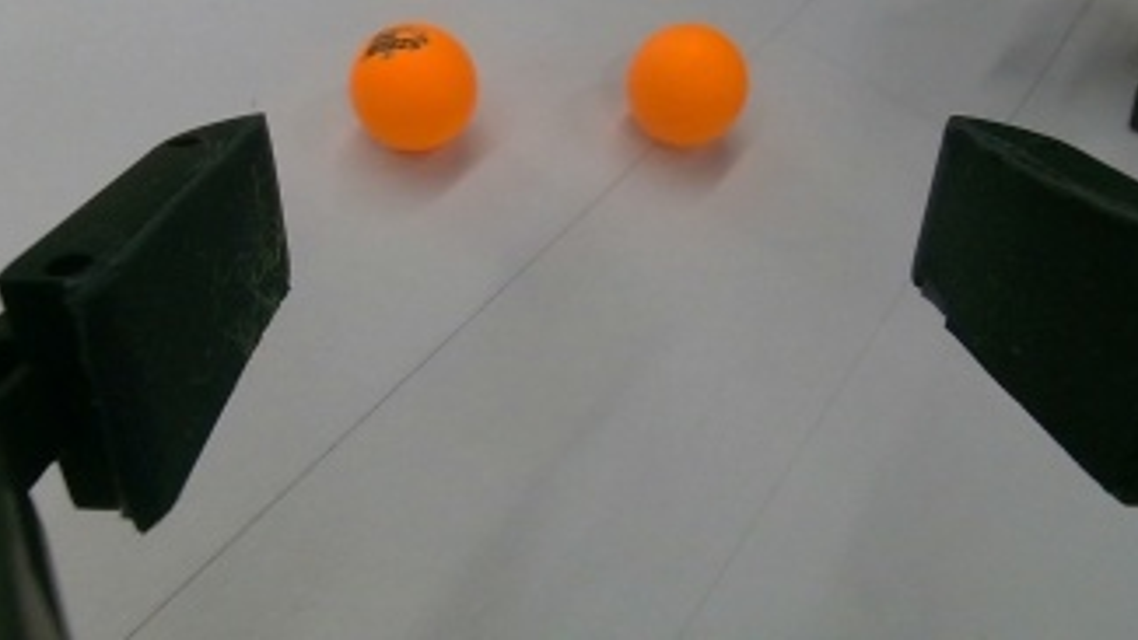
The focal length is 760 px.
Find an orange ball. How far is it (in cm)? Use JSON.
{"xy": [411, 71], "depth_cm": 22.1}
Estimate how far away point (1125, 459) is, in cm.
7.0
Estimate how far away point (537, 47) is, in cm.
28.7
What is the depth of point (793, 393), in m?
0.213
